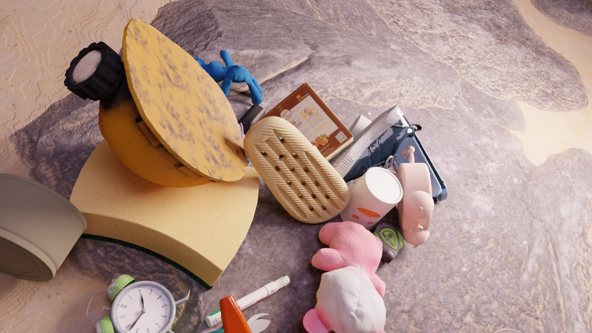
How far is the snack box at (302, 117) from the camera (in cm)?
81.7
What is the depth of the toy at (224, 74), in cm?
86.7
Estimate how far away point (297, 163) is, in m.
0.68
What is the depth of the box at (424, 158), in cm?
97.3
